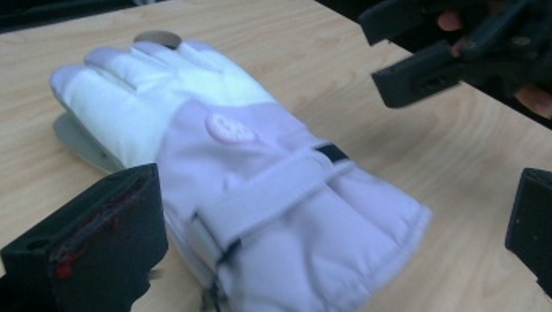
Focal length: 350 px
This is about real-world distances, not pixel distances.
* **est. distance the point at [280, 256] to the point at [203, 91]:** 12 centimeters.
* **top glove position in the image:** [243, 185]
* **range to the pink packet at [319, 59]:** Not in this picture.
